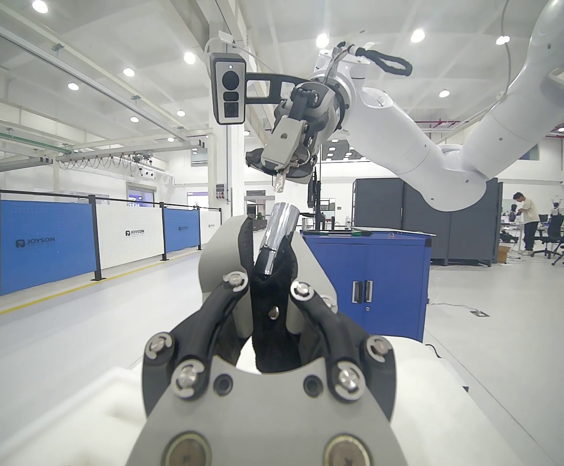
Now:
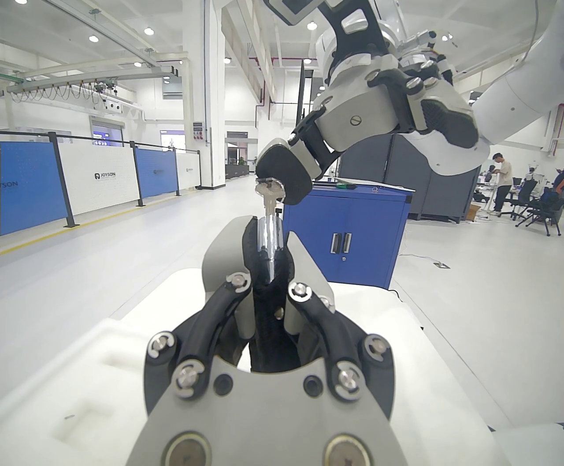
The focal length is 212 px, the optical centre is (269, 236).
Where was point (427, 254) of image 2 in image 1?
[461, 302]
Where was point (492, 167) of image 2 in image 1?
[514, 206]
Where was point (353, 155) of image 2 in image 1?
[367, 204]
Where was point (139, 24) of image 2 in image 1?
[172, 107]
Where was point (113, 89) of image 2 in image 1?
[149, 159]
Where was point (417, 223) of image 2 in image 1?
[445, 268]
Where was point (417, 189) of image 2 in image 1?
[438, 233]
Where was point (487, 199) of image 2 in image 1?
[516, 239]
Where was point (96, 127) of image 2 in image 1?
[132, 191]
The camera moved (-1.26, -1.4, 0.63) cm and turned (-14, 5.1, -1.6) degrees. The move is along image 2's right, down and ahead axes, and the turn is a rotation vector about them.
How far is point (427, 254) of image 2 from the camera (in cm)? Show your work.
Same point in image 1: (461, 302)
Lens distortion: too large to triangulate
Depth by eye ≈ 244.3 cm
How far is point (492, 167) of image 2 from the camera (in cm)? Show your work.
Same point in image 1: (514, 206)
Lens distortion: too large to triangulate
Depth by eye ≈ 452.2 cm
